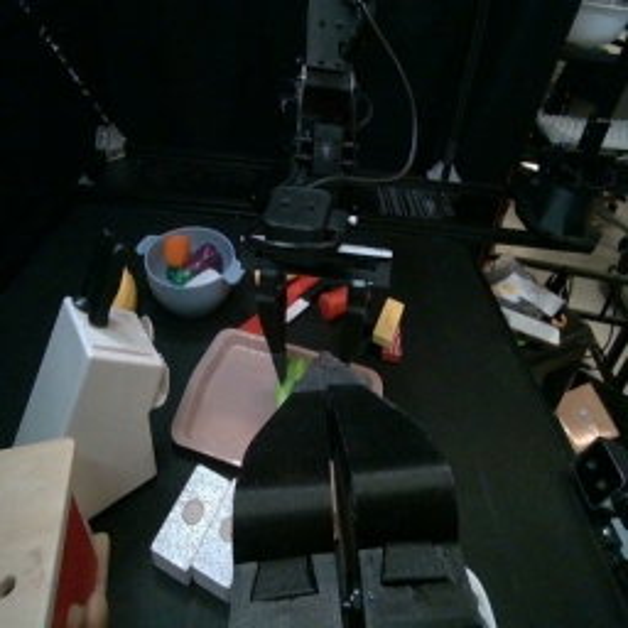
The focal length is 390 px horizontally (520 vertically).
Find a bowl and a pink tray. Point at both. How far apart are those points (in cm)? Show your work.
Bowl: at (192, 300), depth ~ 49.9 cm
Pink tray: at (229, 393), depth ~ 44.5 cm
Gap in the image plane ~ 10.2 cm
Depth gap = 49.9 - 44.5 = 5.4 cm
Straight-line distance = sqrt(gap in the image plane**2 + depth gap**2) = sqrt(10.2**2 + 5.4**2) = 11.5 cm
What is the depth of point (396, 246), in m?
0.689
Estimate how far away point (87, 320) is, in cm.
31.1
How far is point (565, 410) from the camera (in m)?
1.064
